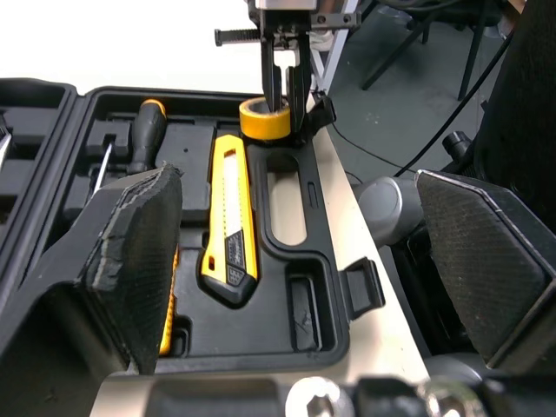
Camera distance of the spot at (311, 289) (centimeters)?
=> About 22.6 cm.
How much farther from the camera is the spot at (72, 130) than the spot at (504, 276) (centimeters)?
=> My estimate is 18.8 cm.
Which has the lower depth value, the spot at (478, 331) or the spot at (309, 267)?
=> It looks like the spot at (478, 331) is nearer.
